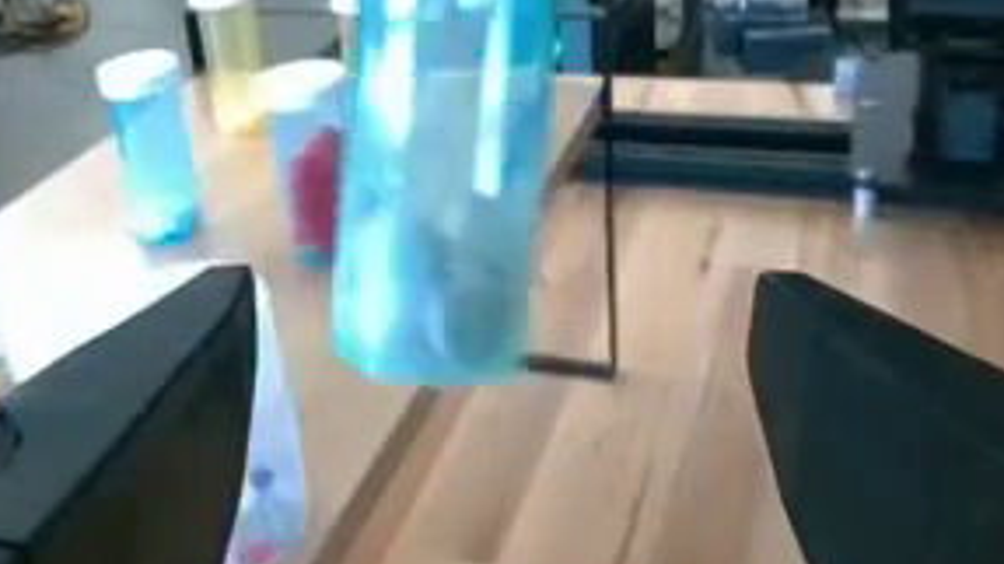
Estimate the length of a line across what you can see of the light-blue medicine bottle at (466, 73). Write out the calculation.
Real span ≈ 2.2 cm
Endpoints: (355, 61), (550, 83)
Apparent span = sqrt((550 - 355)^2 + (83 - 61)^2) = 196 px
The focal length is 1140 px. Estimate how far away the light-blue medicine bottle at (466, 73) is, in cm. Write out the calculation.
Depth = focal length * real span / apparent span = 1140 * 2.2 / 196 = 12.8 cm
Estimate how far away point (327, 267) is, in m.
0.358
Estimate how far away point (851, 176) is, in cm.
65.5
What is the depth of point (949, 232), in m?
0.620
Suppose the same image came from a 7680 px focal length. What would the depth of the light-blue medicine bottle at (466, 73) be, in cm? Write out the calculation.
Depth = focal length * real span / apparent span = 7680 * 2.2 / 196 = 86.2 cm
